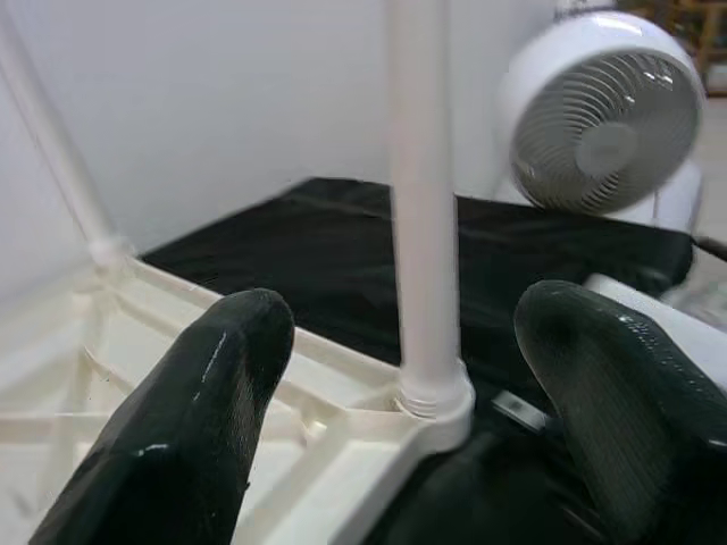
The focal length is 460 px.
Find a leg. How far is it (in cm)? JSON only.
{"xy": [422, 204], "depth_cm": 21.9}
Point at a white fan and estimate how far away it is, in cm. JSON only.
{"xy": [601, 112], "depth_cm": 55.0}
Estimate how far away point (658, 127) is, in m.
0.553
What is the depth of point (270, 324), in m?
0.089
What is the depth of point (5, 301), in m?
0.426
